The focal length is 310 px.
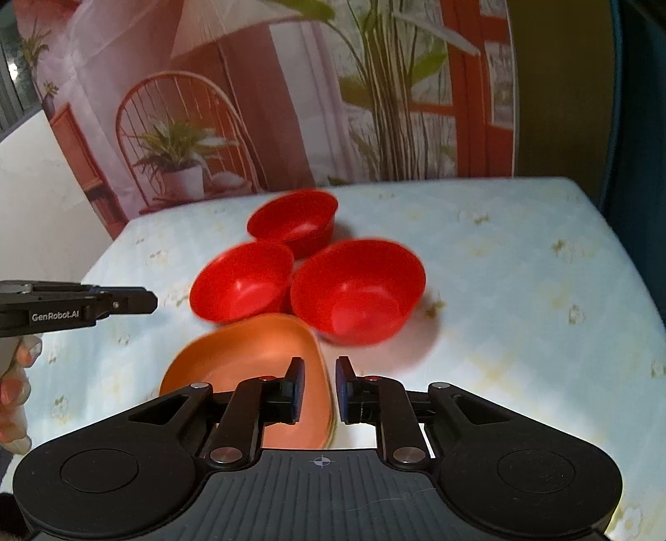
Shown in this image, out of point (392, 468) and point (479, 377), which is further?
point (479, 377)

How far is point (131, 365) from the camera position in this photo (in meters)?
0.330

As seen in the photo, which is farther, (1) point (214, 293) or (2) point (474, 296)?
(1) point (214, 293)

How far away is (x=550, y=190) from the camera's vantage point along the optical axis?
383 millimetres

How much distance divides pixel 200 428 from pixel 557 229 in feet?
1.451

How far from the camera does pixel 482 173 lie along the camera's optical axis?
477mm

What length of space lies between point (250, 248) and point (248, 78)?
0.373 m

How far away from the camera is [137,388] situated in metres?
0.303

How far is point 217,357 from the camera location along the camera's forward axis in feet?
0.917

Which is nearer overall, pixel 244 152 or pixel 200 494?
pixel 200 494

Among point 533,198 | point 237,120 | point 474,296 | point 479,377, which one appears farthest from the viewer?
point 237,120

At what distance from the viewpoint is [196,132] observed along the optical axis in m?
0.590

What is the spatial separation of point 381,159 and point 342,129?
92 mm

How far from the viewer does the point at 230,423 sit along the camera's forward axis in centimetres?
6.8

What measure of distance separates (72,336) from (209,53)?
1.896 feet

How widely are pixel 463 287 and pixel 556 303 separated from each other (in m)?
0.105

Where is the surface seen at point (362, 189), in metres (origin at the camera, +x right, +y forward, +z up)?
(0.071, 0.497, 0.167)

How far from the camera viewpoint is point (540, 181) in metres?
0.406

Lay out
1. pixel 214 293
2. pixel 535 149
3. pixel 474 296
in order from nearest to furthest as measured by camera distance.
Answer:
pixel 474 296
pixel 214 293
pixel 535 149

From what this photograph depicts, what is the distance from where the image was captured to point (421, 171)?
52.2cm

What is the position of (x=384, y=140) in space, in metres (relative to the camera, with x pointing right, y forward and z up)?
(0.116, 0.506, 0.271)

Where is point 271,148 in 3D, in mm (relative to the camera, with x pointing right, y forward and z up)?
(-101, 589, 292)
